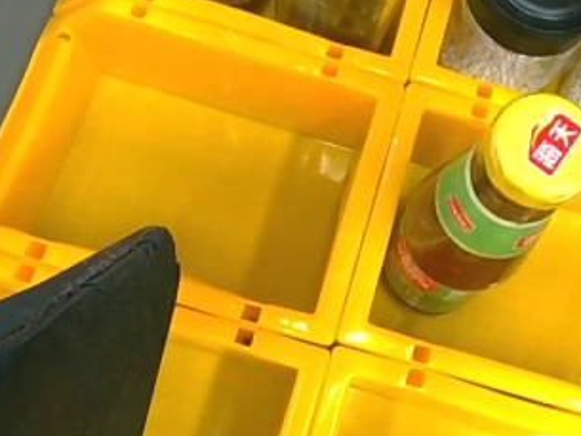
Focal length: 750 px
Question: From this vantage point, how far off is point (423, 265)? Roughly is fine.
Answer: I'd say 295 mm.

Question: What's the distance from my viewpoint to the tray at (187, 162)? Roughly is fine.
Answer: It's roughly 397 mm from the lens.

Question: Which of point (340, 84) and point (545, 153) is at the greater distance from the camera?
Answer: That would be point (340, 84).

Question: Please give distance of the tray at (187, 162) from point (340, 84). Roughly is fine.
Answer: They're about 106 mm apart.

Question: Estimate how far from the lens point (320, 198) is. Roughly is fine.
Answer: The camera is 393 mm from point (320, 198).

